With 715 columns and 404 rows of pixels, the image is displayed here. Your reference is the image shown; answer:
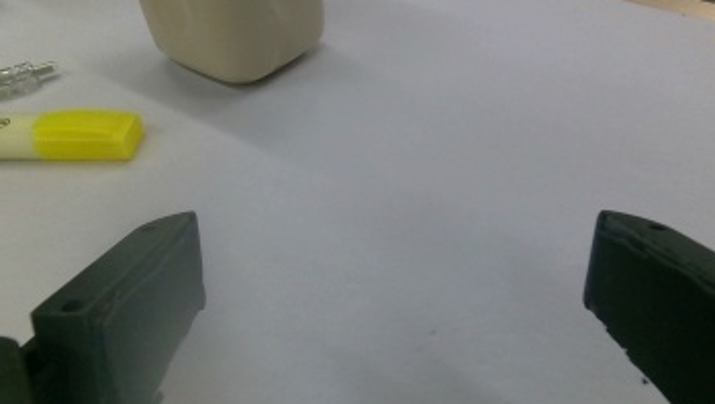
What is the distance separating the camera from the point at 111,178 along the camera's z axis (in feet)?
0.623

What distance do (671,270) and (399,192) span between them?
0.118 meters

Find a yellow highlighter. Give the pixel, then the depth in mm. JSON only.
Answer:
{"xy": [31, 133], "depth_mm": 190}

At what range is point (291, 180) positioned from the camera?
19.0 cm

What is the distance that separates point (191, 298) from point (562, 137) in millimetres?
186

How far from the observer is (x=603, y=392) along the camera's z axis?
0.420ft

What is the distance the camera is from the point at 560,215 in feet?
0.576

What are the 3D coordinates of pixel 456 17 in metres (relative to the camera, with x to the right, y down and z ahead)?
(0.067, -0.126, 0.302)

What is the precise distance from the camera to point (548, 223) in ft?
0.567

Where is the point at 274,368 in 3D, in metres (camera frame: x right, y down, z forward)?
(-0.025, 0.050, 0.133)

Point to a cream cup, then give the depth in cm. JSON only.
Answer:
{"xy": [229, 13], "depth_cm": 20.6}

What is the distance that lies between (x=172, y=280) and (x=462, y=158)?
0.148 m

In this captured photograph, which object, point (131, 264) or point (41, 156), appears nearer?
point (131, 264)

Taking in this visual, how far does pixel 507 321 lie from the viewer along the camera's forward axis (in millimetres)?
144

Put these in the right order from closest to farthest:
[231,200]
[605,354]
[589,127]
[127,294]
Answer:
1. [127,294]
2. [605,354]
3. [231,200]
4. [589,127]

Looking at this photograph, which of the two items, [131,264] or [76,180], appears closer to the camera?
[131,264]

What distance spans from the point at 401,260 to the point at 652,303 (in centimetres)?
9.1

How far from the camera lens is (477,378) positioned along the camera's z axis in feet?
0.430

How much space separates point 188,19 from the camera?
0.215 metres
